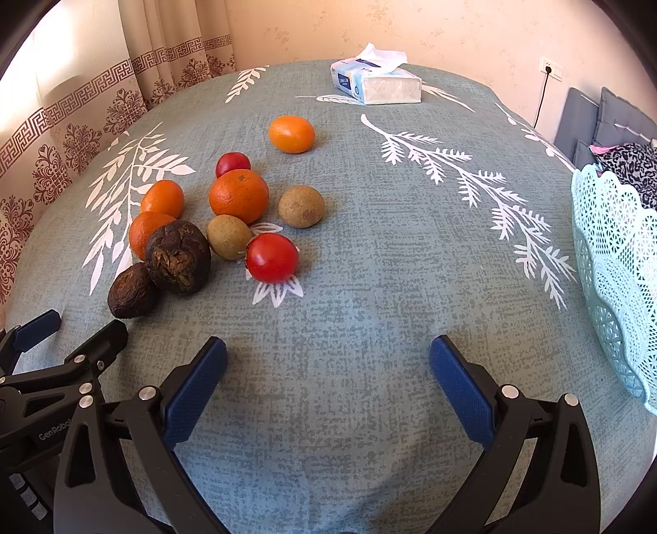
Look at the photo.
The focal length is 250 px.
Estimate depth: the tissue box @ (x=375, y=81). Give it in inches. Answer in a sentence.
In this image, the depth of the tissue box @ (x=375, y=81) is roughly 9.9 in.

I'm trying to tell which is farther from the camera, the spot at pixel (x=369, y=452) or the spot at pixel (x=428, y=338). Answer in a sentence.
Between the spot at pixel (x=369, y=452) and the spot at pixel (x=428, y=338), the object deeper in the scene is the spot at pixel (x=428, y=338).

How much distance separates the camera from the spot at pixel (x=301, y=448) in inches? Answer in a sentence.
Looking through the camera, the spot at pixel (x=301, y=448) is about 3.3 in away.

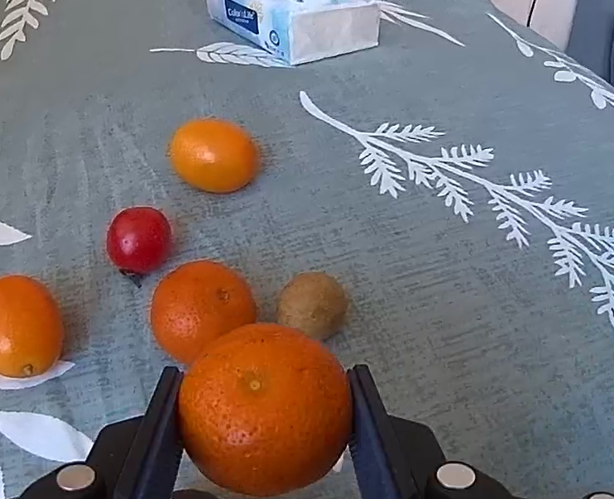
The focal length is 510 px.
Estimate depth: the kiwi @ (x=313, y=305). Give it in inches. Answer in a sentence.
In this image, the depth of the kiwi @ (x=313, y=305) is roughly 7.4 in.

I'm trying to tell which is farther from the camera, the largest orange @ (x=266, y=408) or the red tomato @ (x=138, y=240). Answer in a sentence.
Between the largest orange @ (x=266, y=408) and the red tomato @ (x=138, y=240), the object deeper in the scene is the red tomato.

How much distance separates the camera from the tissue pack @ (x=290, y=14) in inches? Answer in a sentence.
Looking through the camera, the tissue pack @ (x=290, y=14) is about 12.9 in away.

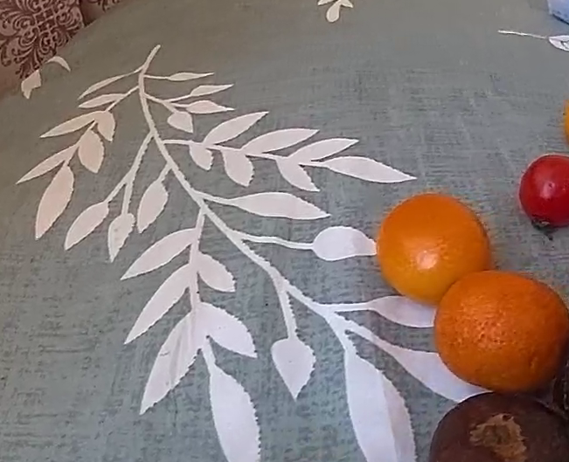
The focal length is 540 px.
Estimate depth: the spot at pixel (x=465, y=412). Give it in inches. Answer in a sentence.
In this image, the depth of the spot at pixel (x=465, y=412) is roughly 5.0 in.

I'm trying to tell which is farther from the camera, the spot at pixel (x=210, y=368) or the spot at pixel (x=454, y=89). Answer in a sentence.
Between the spot at pixel (x=210, y=368) and the spot at pixel (x=454, y=89), the object deeper in the scene is the spot at pixel (x=454, y=89).

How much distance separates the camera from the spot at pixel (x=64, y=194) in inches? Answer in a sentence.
Looking through the camera, the spot at pixel (x=64, y=194) is about 10.4 in away.

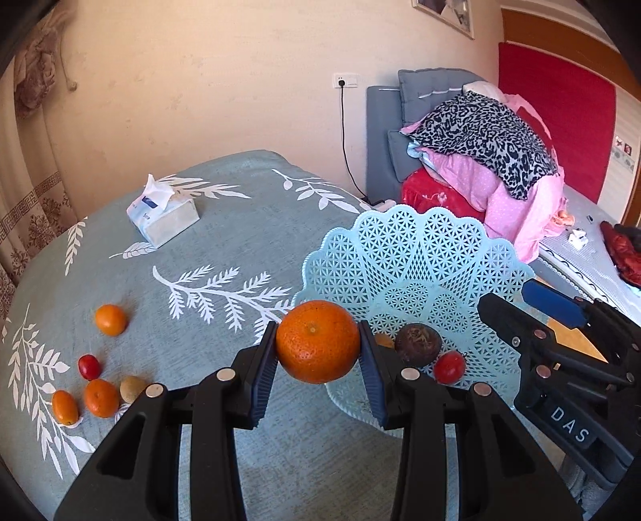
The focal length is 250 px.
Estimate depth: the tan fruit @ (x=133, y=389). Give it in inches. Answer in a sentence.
In this image, the depth of the tan fruit @ (x=133, y=389) is roughly 6.0 in.

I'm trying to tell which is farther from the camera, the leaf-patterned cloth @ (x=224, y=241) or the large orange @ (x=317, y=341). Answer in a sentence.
Between the leaf-patterned cloth @ (x=224, y=241) and the large orange @ (x=317, y=341), the object deeper in the scene is the leaf-patterned cloth.

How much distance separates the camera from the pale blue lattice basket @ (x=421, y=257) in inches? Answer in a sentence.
Looking through the camera, the pale blue lattice basket @ (x=421, y=257) is about 9.8 in away.

